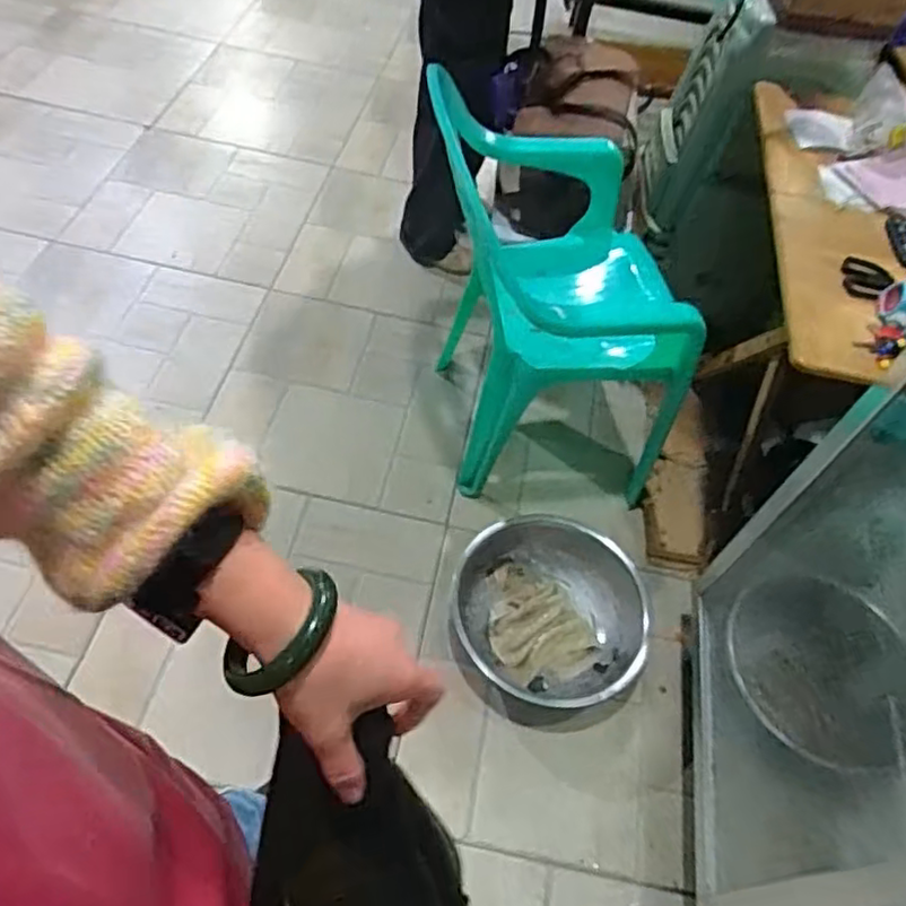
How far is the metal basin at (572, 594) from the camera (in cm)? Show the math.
Edge pixels: (450, 613), (649, 613)
Actual size ≈ 38.9 cm
Apparent size = 649 − 450 = 199 px
Focal length ≈ 720 px
Distance = focal length × actual size / apparent size = 720 × 38.9 / 199 = 140.7 cm
